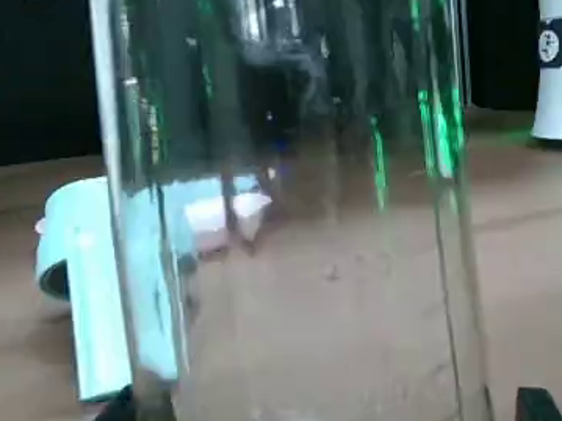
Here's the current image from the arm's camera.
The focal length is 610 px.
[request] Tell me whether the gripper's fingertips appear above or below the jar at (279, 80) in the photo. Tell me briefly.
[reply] The gripper's fingertips appear below the jar at (279, 80) in the photo.
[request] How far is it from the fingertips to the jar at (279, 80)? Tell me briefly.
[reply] 3.5 inches.
